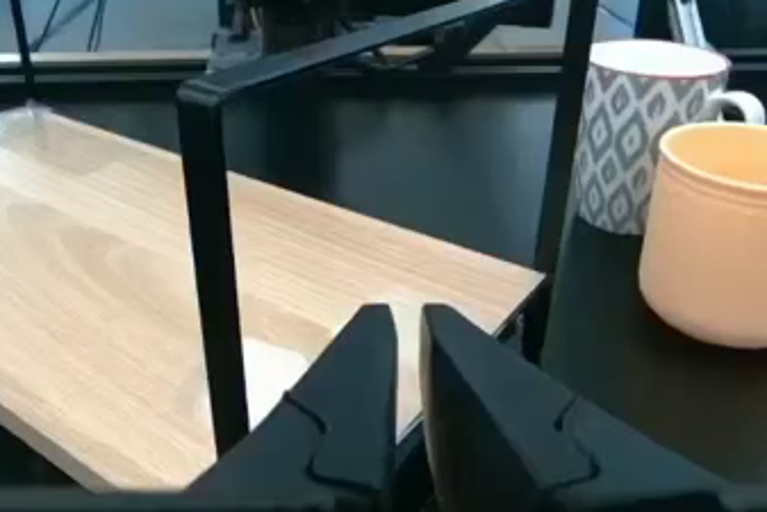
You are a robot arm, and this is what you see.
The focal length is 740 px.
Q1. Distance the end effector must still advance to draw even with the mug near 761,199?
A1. 7.8 in.

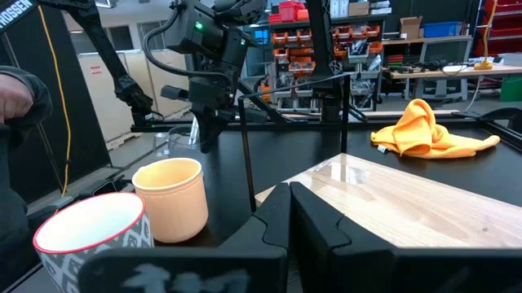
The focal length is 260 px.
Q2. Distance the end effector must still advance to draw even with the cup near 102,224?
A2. 4.1 in.

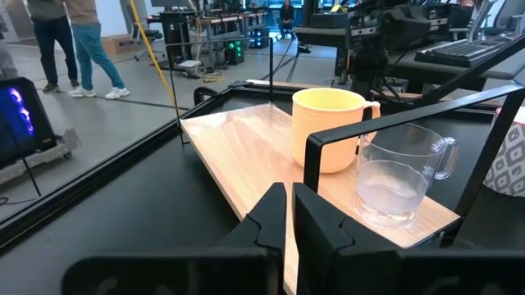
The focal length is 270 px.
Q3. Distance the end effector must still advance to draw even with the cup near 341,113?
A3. 7.5 in.

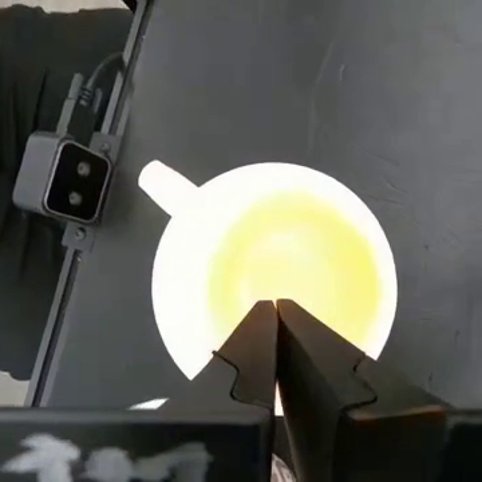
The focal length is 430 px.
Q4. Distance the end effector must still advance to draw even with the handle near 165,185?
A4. 3.1 in.

